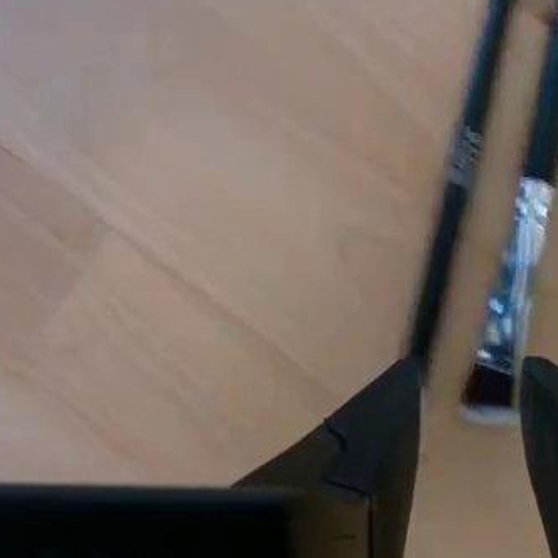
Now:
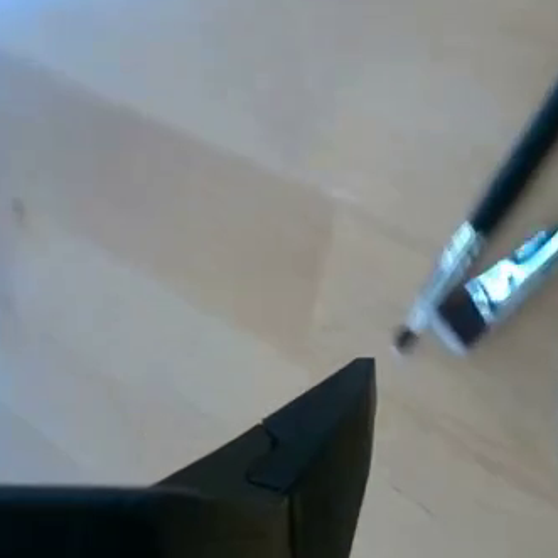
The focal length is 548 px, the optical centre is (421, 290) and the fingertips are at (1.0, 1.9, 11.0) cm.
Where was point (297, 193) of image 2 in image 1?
[64, 205]
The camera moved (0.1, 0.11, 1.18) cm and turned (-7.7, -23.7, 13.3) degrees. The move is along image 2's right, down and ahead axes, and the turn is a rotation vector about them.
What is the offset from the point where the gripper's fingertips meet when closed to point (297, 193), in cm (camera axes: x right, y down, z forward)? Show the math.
In image 1: (64, 205)
Lens distortion: small, but the point shifts too little to triangulate reliably
Depth by eye ≈ 14.8 cm
Right of the camera = (x - centre x) * depth / focal length = (297 - 421) * 14.8 / 548 = -3.3 cm
Down from the camera = (y - centre y) * depth / focal length = (193 - 290) * 14.8 / 548 = -2.6 cm
Offset = (right, down, depth) - fingertips = (-3.3, -2.6, 14.8) - (1.0, 1.9, 11.0) = (-4.3, -4.5, 3.8) cm
Is that point where the fingertips would close? no
